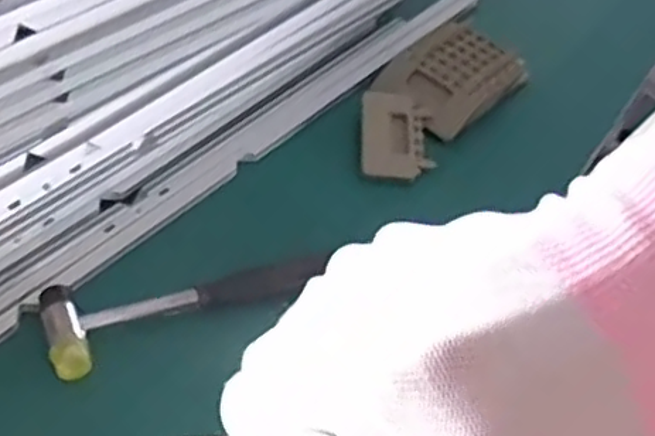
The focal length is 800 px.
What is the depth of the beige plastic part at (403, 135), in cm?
64.3
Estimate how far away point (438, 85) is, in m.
0.669
